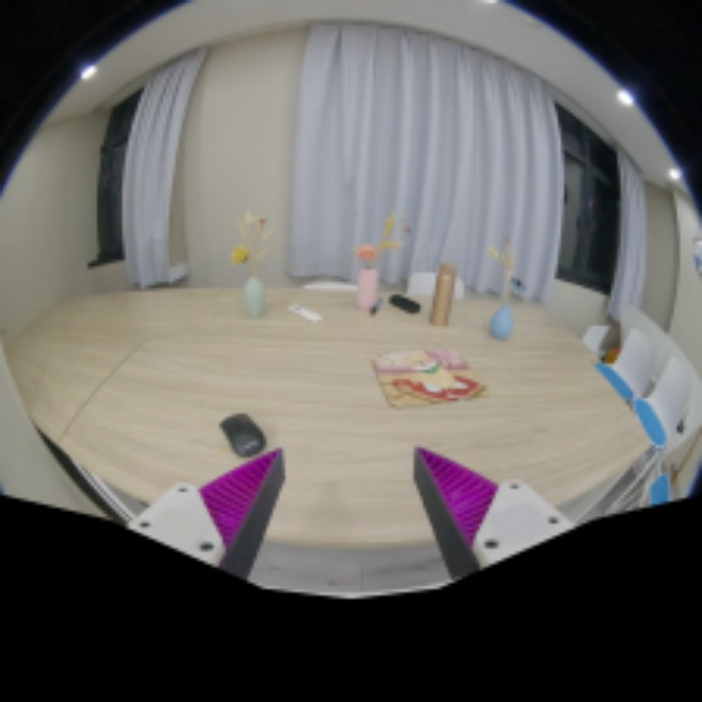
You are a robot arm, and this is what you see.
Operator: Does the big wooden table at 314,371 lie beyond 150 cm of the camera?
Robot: no
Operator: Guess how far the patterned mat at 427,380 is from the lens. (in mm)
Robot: 624 mm
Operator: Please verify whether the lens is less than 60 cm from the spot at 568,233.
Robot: no
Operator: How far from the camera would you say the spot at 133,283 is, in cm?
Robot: 131.7 cm
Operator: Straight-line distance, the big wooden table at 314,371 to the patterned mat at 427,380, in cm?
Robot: 26.5 cm
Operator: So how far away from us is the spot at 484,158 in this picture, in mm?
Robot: 1123 mm
